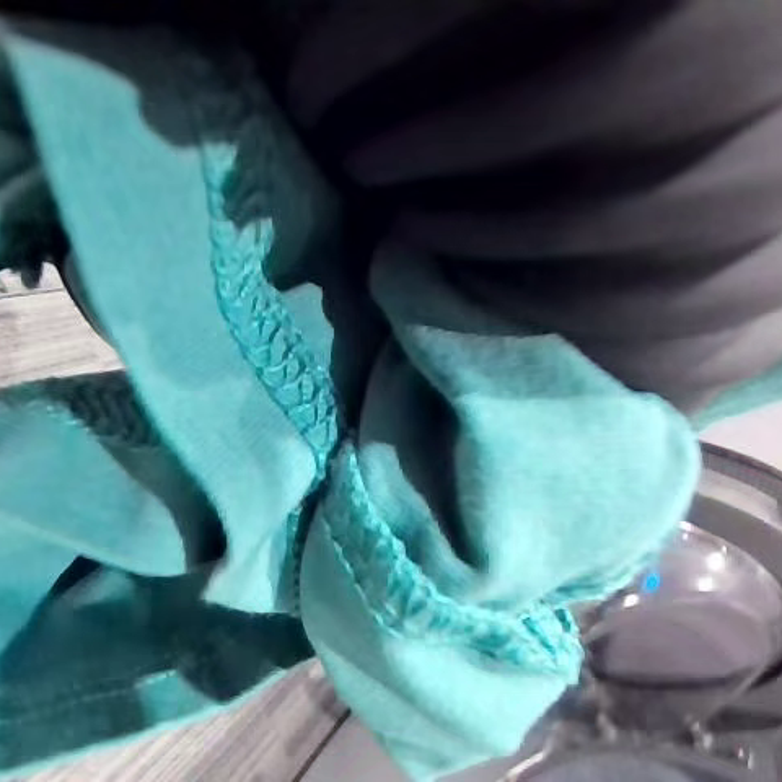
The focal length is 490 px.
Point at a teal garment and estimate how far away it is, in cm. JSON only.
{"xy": [531, 481], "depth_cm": 6.3}
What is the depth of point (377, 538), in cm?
6.7
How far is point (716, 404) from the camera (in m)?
0.07
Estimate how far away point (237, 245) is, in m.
0.07
